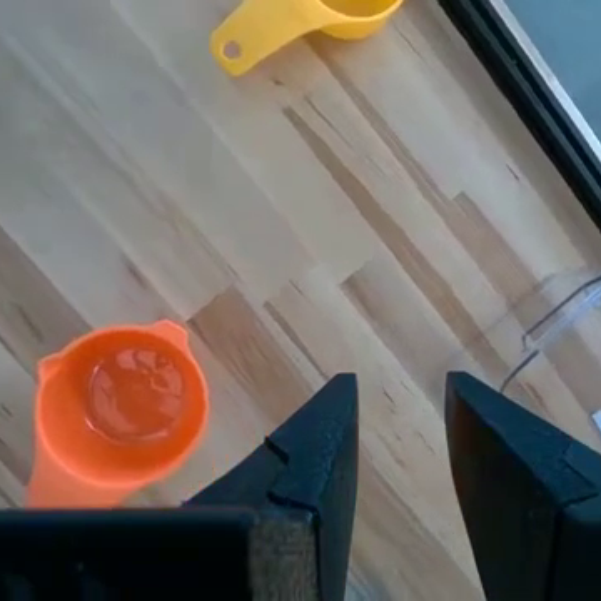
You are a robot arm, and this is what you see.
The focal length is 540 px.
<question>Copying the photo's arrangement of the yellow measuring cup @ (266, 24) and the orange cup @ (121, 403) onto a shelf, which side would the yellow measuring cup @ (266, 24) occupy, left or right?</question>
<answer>right</answer>
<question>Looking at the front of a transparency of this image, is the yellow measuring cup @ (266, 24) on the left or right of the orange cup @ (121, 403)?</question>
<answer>right</answer>
